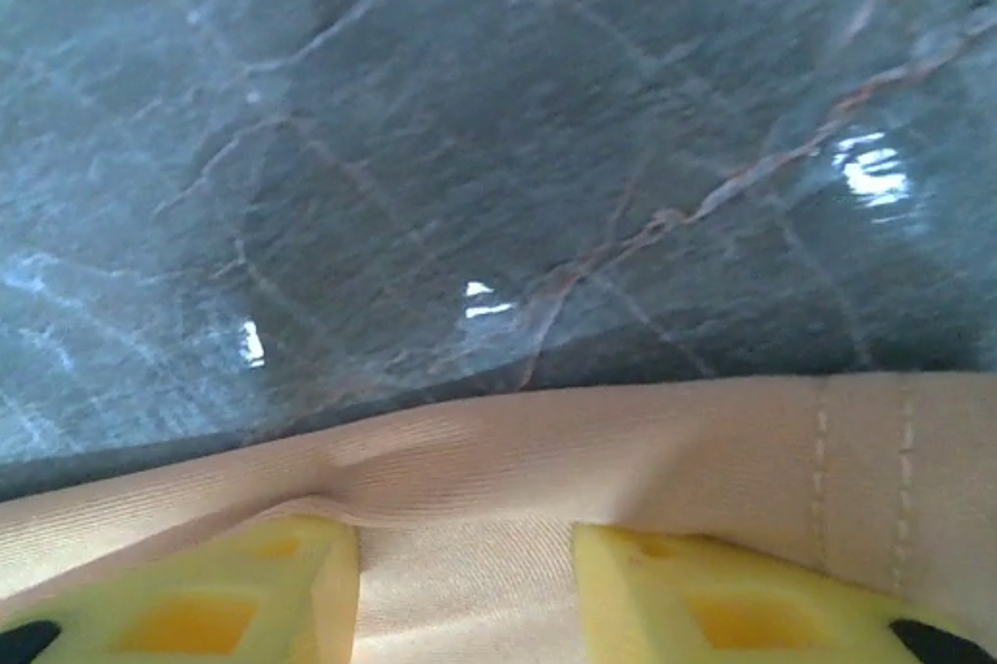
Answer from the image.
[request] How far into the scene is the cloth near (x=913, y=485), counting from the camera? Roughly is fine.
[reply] 7 centimetres
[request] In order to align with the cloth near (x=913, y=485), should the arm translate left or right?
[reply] right
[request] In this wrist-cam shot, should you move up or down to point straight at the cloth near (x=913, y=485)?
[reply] up
